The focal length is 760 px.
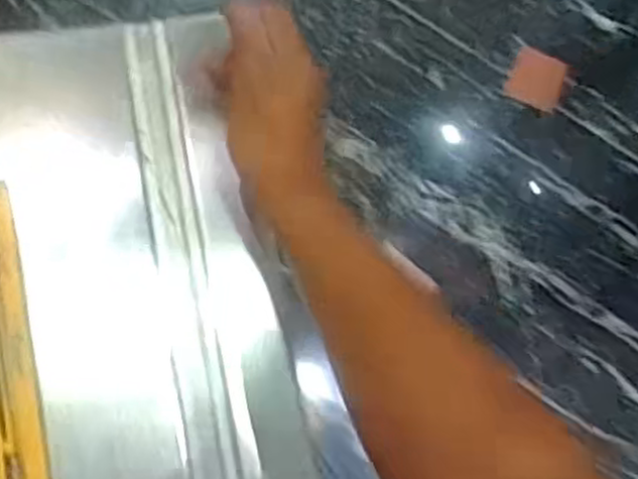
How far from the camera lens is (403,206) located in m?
0.91

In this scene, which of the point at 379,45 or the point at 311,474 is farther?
the point at 379,45

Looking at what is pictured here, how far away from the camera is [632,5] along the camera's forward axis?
99.8 cm

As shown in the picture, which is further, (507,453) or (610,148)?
(610,148)

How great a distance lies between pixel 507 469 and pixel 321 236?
170mm

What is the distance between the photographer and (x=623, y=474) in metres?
0.91

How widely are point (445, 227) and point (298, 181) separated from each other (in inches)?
18.40

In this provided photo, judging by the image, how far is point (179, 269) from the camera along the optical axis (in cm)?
57.1

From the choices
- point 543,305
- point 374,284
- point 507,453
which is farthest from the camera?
point 543,305

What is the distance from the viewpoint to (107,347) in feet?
1.81

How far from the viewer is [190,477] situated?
0.55 metres

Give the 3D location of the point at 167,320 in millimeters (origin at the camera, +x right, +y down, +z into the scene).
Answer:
(-113, 61, 565)

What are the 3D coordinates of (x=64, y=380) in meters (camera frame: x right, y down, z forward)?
(-0.186, 0.103, 0.541)

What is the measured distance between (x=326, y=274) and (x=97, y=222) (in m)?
0.21

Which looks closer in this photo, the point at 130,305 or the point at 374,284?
the point at 374,284

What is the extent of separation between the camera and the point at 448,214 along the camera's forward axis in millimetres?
917

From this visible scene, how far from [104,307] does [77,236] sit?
5.7cm

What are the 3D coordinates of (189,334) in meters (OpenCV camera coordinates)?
(-0.097, 0.071, 0.565)

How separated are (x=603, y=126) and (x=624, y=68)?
8.1 centimetres

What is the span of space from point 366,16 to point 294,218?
529 millimetres

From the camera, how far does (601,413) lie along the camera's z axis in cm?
91.8

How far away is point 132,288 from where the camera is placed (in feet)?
1.85

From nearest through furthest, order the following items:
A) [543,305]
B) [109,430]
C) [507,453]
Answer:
[507,453] → [109,430] → [543,305]
